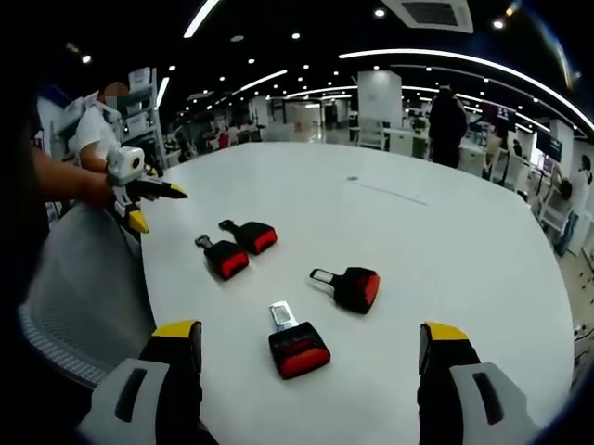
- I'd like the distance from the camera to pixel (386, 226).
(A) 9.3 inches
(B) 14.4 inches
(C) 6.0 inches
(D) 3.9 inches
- B
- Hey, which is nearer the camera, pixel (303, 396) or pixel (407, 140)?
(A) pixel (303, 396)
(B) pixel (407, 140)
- A
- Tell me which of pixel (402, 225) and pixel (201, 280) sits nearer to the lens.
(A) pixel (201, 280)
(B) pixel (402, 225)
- A
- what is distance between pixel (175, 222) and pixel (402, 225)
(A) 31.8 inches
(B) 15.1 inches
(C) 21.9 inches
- C
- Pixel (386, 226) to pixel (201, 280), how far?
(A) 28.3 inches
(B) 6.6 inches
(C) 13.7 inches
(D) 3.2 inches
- C
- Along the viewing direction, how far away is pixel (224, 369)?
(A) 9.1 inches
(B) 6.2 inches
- B
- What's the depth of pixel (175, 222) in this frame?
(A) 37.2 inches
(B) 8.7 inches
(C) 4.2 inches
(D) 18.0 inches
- D
